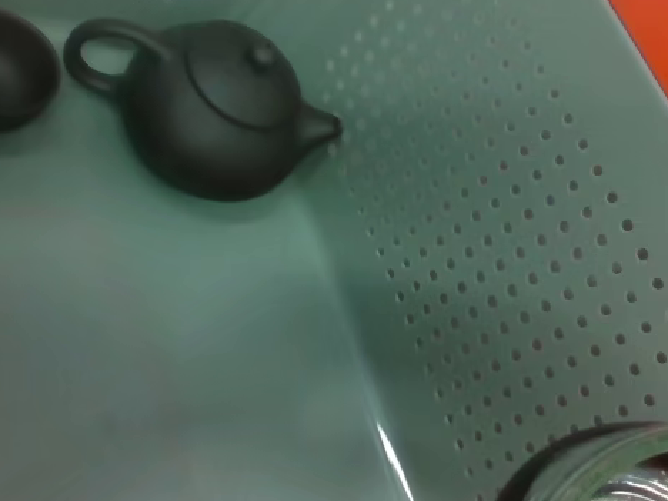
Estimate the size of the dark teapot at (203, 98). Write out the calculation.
Real span ≈ 8.4 cm
Edge pixels: (145, 28), (277, 185)
Span in the image = √((277 - 145)² + (185 - 28)²) = 205 px
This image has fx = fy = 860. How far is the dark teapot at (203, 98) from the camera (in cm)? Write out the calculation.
Depth = focal length · real span / span in the image = 860 · 8.4 / 205 = 35.2 cm
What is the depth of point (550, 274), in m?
0.311
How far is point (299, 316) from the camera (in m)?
0.368
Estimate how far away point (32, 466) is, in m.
0.278
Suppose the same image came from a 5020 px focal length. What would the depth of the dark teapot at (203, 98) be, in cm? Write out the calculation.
Depth = focal length · real span / span in the image = 5020 · 8.4 / 205 = 205.7 cm
